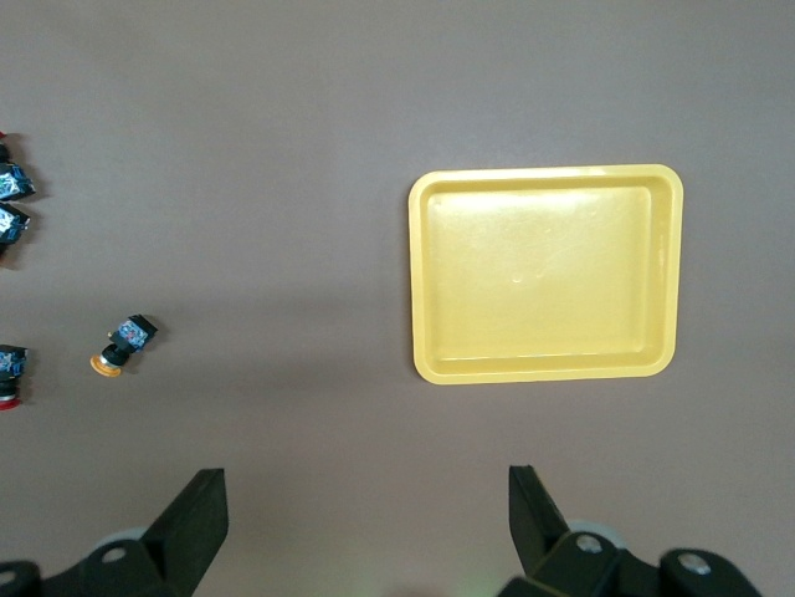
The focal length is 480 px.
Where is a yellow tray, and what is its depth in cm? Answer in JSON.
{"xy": [547, 371], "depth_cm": 61.3}
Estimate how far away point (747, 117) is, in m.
0.587
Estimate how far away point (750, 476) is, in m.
0.665
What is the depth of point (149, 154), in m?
0.589
